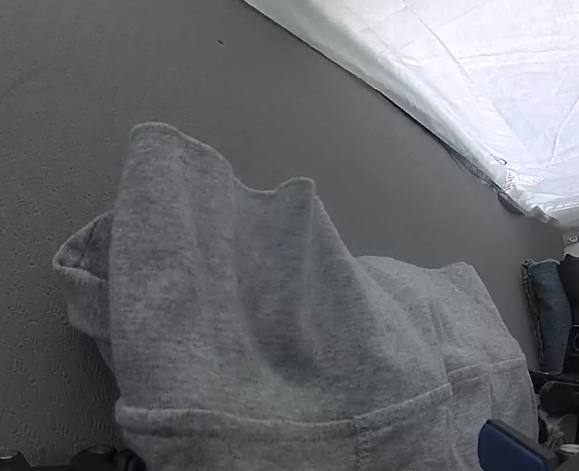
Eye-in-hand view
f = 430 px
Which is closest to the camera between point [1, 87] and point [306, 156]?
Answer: Point [1, 87].
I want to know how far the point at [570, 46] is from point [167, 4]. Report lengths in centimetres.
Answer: About 33.7 cm.
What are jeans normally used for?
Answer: Jeans are worn as clothing on the legs.
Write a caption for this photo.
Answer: A crumpled grey piece of fabric lies on a dark grey surface.
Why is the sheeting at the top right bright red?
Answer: It isn't red; it's white.
